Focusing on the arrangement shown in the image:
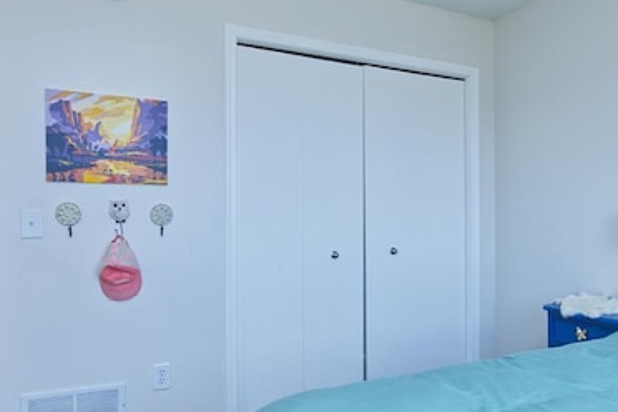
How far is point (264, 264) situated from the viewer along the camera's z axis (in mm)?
2680

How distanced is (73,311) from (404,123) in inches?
80.2

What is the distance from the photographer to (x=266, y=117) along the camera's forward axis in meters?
2.71

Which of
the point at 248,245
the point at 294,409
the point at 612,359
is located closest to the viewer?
the point at 294,409

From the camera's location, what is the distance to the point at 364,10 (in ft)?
9.50

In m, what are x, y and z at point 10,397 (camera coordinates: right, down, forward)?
(-1.26, 0.82, 2.22)

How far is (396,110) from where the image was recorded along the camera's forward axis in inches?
118

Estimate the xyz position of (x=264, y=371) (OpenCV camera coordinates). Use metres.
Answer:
(-0.23, 0.89, 2.66)

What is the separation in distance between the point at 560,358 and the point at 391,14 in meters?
2.28

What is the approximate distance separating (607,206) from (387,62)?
4.81 ft

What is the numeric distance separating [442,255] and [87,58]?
2.21 m

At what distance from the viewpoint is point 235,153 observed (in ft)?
8.52

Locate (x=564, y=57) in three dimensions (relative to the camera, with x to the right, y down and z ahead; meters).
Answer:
(1.43, -0.83, 2.68)

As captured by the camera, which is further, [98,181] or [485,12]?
[485,12]

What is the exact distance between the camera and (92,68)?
237 centimetres

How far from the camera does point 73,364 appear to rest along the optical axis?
2302 mm

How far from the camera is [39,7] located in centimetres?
230

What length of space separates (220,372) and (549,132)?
2.25 metres

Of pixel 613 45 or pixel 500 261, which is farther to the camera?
pixel 500 261

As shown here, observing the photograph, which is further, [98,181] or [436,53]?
[436,53]

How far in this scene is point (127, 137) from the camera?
2.39 metres

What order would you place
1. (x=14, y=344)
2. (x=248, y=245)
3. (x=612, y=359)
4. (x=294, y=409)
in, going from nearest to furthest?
(x=294, y=409)
(x=612, y=359)
(x=14, y=344)
(x=248, y=245)

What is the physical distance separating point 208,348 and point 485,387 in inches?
66.0
